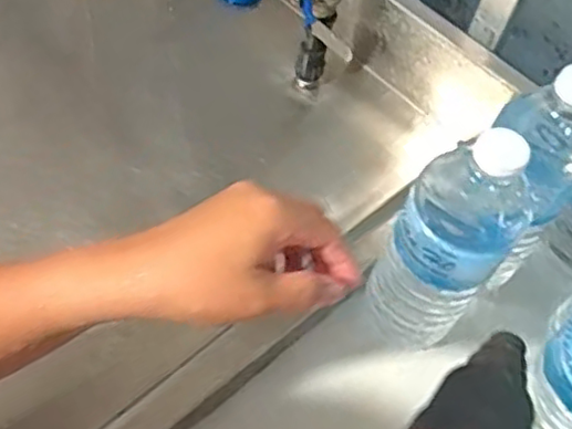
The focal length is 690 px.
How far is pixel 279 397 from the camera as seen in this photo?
0.601m

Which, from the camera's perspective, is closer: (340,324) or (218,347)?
(218,347)

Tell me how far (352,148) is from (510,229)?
372 millimetres

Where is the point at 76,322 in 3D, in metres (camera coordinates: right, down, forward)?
(-0.106, 0.055, 0.347)

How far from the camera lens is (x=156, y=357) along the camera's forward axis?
22.11 inches

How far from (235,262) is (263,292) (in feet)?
0.077

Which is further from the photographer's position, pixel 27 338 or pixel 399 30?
pixel 399 30

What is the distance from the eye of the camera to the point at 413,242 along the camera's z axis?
504 millimetres

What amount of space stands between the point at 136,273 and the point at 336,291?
111 mm

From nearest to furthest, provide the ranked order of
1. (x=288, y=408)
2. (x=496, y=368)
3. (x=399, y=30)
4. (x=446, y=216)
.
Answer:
(x=496, y=368), (x=446, y=216), (x=288, y=408), (x=399, y=30)

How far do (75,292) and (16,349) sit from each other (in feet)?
0.164

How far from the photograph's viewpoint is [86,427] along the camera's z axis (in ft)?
1.741

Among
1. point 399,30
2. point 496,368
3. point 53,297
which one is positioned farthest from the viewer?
point 399,30

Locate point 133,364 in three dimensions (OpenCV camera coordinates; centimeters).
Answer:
(-12.3, 11.9, 55.5)

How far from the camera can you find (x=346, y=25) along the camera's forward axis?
71.9 cm

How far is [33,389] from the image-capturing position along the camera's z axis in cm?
53.7

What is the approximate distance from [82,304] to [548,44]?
1.582 ft

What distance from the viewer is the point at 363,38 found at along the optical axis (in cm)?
72.8

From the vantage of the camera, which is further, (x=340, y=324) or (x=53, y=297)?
(x=340, y=324)

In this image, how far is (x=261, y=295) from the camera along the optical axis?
0.358 meters

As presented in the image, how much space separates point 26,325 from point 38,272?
1.07 inches

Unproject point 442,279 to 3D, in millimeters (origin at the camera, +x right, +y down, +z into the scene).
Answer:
(109, 44, 513)

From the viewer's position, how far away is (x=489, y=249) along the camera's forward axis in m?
0.475
